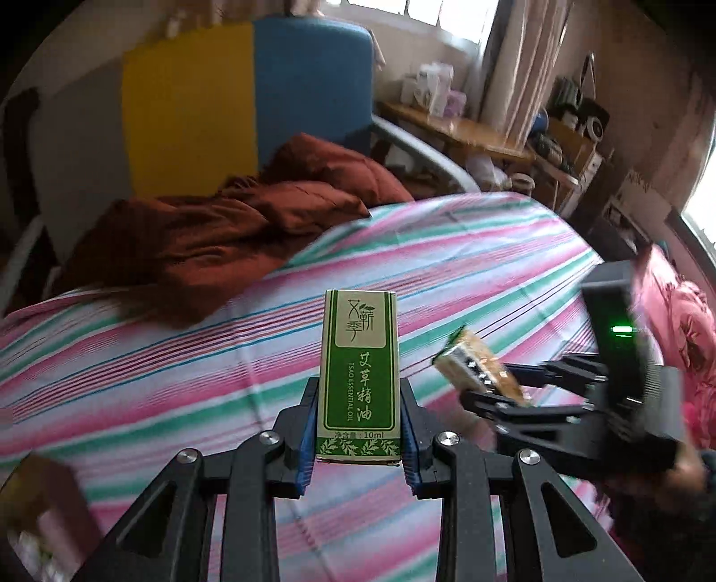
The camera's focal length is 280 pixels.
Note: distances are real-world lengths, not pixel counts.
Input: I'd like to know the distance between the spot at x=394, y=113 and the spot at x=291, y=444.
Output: ~114.6cm
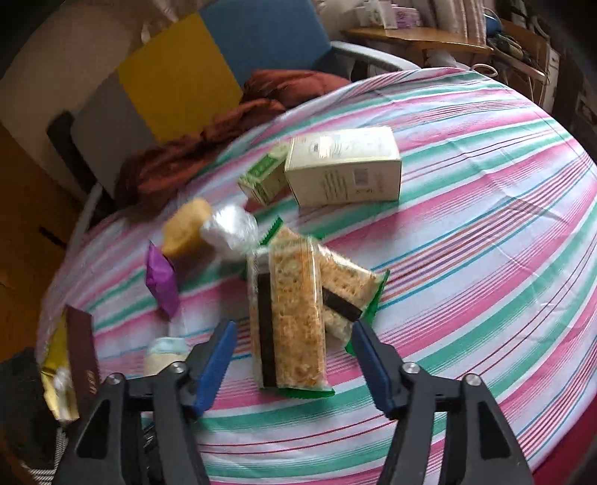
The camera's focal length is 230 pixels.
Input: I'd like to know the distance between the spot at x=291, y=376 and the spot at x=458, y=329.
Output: ~12.0cm
